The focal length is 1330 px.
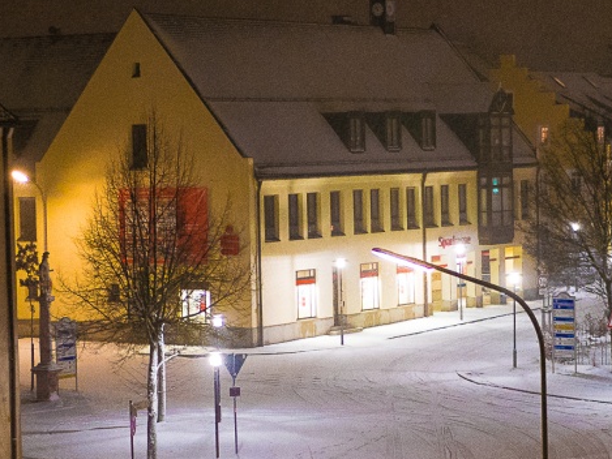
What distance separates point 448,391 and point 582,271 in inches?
484

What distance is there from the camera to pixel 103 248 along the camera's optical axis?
3687 centimetres

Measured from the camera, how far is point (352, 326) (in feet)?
164

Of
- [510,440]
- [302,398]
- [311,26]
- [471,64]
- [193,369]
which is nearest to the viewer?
[510,440]

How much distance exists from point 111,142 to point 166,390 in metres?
14.7

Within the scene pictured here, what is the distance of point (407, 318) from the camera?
5237 cm

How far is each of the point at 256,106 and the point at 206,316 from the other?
13110mm

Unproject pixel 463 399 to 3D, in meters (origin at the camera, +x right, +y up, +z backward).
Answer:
(4.20, -4.52, -35.17)

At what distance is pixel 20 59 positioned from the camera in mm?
62057

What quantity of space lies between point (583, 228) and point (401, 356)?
26.1ft

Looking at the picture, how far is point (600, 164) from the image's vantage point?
45.0 m

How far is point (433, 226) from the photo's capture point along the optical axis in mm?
54762

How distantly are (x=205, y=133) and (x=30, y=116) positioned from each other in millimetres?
12929

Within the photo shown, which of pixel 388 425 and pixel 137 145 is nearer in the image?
pixel 388 425

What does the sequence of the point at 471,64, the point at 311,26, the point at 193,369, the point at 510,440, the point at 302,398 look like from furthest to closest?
the point at 471,64 → the point at 311,26 → the point at 193,369 → the point at 302,398 → the point at 510,440

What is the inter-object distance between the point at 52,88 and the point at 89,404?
997 inches

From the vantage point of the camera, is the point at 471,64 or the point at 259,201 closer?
the point at 259,201

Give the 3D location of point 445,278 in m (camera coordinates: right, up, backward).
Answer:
(5.81, -2.03, -55.02)

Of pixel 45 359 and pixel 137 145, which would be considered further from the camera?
pixel 137 145

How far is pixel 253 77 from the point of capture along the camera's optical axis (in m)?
51.9

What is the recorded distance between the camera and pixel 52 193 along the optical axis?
52.4 metres

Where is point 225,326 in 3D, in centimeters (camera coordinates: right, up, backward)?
(-280, -337, -4621)

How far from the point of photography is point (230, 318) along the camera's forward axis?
154 feet
